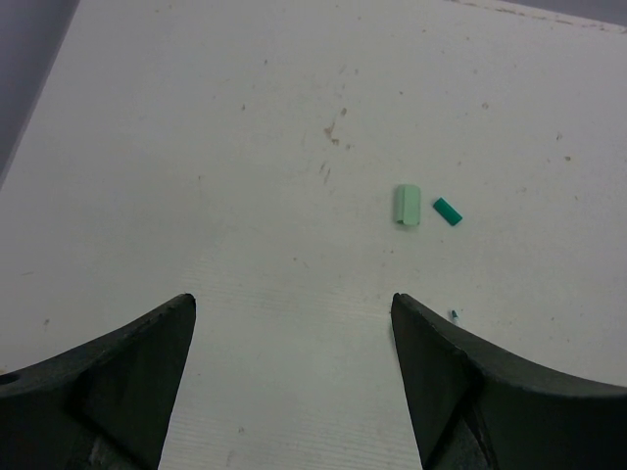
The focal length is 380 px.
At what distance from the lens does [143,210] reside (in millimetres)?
363

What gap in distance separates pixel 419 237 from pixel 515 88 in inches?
8.85

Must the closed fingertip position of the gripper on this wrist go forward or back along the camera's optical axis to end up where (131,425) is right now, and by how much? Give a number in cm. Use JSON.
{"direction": "back", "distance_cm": 5.6}

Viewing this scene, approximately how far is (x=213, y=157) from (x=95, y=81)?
152mm

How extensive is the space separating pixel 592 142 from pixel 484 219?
172 mm

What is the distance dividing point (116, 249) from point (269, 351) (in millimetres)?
170

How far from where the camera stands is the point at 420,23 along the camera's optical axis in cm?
45.4

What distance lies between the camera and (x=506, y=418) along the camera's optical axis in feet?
0.22

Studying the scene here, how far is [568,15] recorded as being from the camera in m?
0.48

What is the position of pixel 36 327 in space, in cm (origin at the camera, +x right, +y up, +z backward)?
(-24.5, -7.8, -32.7)

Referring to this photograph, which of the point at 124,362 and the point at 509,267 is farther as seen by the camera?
the point at 509,267

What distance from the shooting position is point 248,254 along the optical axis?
0.36 meters

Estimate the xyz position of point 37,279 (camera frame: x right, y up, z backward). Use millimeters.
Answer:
(-252, -37, -338)

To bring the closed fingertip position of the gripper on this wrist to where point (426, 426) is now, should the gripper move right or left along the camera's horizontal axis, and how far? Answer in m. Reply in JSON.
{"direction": "right", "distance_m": 0.039}

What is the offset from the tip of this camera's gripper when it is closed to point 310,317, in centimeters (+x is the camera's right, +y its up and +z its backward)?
(0.0, -4.9, -20.1)

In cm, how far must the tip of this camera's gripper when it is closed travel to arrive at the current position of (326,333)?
20.9

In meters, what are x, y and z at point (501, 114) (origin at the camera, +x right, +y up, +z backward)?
(0.206, 0.140, -0.430)

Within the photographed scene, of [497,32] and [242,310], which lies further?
[497,32]

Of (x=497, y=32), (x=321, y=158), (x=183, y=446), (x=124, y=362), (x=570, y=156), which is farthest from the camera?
(x=497, y=32)

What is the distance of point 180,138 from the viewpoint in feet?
1.27

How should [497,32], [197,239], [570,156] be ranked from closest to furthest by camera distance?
[197,239], [570,156], [497,32]

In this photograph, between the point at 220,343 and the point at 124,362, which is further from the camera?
the point at 220,343

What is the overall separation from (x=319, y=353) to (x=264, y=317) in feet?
0.20

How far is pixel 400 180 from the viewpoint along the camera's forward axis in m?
0.40

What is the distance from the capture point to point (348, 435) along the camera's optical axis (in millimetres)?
326

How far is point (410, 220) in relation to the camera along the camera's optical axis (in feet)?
1.22

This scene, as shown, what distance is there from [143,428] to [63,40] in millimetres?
471
